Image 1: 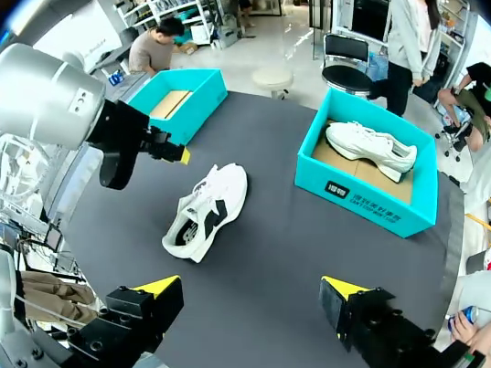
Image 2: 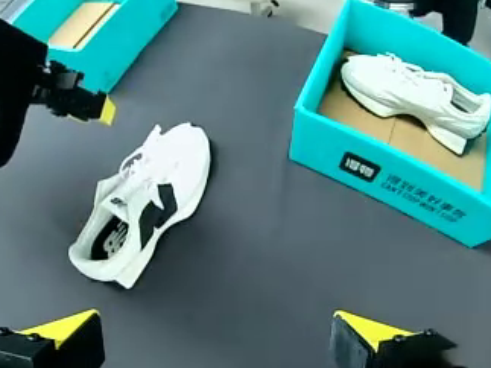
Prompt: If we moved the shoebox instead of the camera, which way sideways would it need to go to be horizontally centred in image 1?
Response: Left.

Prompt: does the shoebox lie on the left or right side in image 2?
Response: Right.

